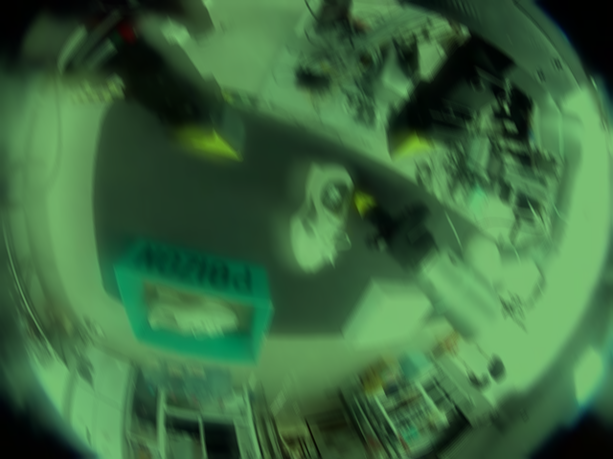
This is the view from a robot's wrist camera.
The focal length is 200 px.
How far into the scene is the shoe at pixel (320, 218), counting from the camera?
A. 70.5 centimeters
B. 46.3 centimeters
B. 46.3 centimeters
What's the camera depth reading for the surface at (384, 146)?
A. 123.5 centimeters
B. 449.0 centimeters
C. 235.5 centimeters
A. 123.5 centimeters
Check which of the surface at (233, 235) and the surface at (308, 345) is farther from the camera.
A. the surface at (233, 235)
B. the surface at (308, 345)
B. the surface at (308, 345)
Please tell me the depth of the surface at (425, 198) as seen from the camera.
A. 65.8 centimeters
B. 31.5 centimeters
A. 65.8 centimeters
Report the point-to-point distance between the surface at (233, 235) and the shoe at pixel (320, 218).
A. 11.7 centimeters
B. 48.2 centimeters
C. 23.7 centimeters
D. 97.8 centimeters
C. 23.7 centimeters
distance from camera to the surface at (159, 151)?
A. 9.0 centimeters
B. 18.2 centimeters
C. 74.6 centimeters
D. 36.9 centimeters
D. 36.9 centimeters
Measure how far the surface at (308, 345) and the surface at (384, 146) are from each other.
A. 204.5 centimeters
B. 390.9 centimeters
A. 204.5 centimeters
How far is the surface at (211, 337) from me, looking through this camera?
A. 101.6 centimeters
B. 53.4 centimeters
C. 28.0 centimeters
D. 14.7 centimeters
B. 53.4 centimeters
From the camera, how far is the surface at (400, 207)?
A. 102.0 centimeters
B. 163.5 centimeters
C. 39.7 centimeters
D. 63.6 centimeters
D. 63.6 centimeters
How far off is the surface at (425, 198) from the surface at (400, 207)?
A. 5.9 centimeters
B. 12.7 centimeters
B. 12.7 centimeters
